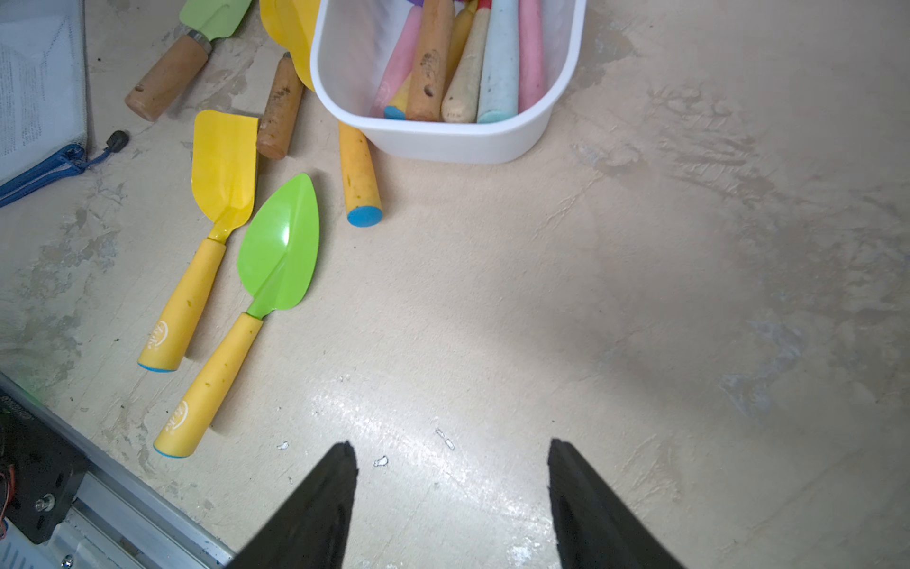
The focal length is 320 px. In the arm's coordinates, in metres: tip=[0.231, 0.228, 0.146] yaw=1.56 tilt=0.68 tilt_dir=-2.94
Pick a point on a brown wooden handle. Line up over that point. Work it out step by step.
Brown wooden handle: at (279, 117)
Going straight down, the gripper lands at: (482, 398)
Gap right in the image ≈ -0.155 m
Gap up in the image ≈ 0.200 m
Image right, in the arm's axes = (cos(yaw), sin(yaw)) = (cos(1.56), sin(1.56)) = (0.011, 1.000)
Image up, in the arm's axes = (-sin(yaw), cos(yaw)) = (-1.000, 0.011)
Move = gap right × image right + gap up × image up = -0.155 × (0.011, 1.000) + 0.200 × (-1.000, 0.011) = (-0.202, -0.153) m
Goal = tip + move = (0.231, 0.228) + (-0.202, -0.153) = (0.029, 0.075) m
Length of the move = √((-0.202)² + (-0.153)²) = 0.253 m
Lined up before moving (within 0.02 m)? 0.253 ≥ 0.02, so no
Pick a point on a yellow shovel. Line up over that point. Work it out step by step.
Yellow shovel: at (222, 133)
Going straight down, the gripper lands at: (482, 398)
Gap right in the image ≈ -0.214 m
Gap up in the image ≈ 0.199 m
Image right, in the arm's axes = (cos(yaw), sin(yaw)) = (cos(1.56), sin(1.56)) = (0.011, 1.000)
Image up, in the arm's axes = (-sin(yaw), cos(yaw)) = (-1.000, 0.011)
Move = gap right × image right + gap up × image up = -0.214 × (0.011, 1.000) + 0.199 × (-1.000, 0.011) = (-0.201, -0.212) m
Goal = tip + move = (0.231, 0.228) + (-0.201, -0.212) = (0.030, 0.016) m
Length of the move = √((-0.201)² + (-0.212)²) = 0.292 m
Lined up before moving (within 0.02 m)? 0.292 ≥ 0.02, so no
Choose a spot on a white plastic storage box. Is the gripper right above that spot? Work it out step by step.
White plastic storage box: at (358, 28)
Going straight down, the gripper lands at: (482, 398)
Gap right in the image ≈ -0.083 m
Gap up in the image ≈ 0.247 m
Image right, in the arm's axes = (cos(yaw), sin(yaw)) = (cos(1.56), sin(1.56)) = (0.011, 1.000)
Image up, in the arm's axes = (-sin(yaw), cos(yaw)) = (-1.000, 0.011)
Move = gap right × image right + gap up × image up = -0.083 × (0.011, 1.000) + 0.247 × (-1.000, 0.011) = (-0.248, -0.080) m
Goal = tip + move = (0.231, 0.228) + (-0.248, -0.080) = (-0.017, 0.148) m
Length of the move = √((-0.248)² + (-0.080)²) = 0.261 m
Lined up (within 0.02 m)? 0.261 ≥ 0.02, so no
